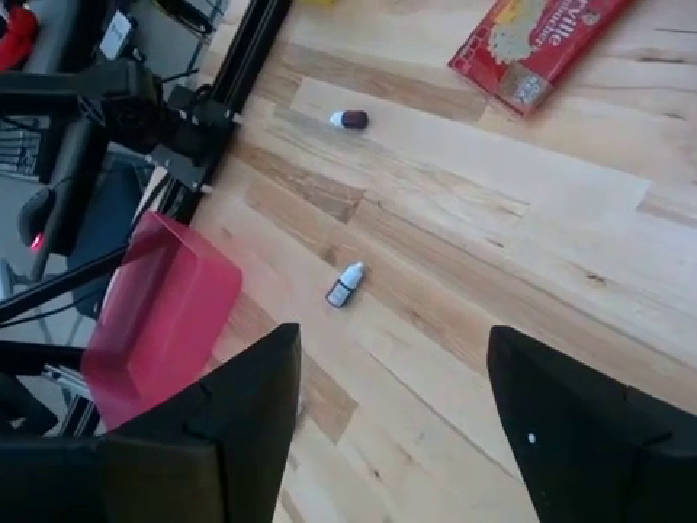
In this photo, the way the red food packet must go, left or right, to reach the bottle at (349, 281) is left.
Toward the bottle, the red food packet must move in the image in this vertical direction: down.
